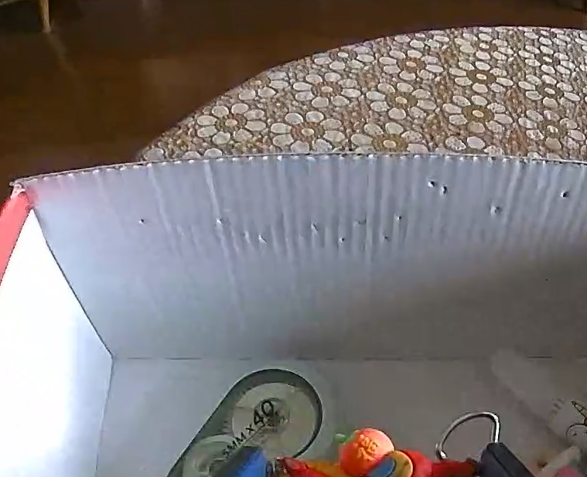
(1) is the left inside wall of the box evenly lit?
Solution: no, it's very bright and looks washed out.
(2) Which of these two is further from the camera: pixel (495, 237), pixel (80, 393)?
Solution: pixel (80, 393)
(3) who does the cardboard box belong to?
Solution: i can't tell who owns it from the photo.
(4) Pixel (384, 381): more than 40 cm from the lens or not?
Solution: no
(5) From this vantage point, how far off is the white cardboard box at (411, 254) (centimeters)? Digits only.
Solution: 19
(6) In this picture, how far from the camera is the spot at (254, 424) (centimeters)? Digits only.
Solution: 20
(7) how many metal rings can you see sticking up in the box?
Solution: just one
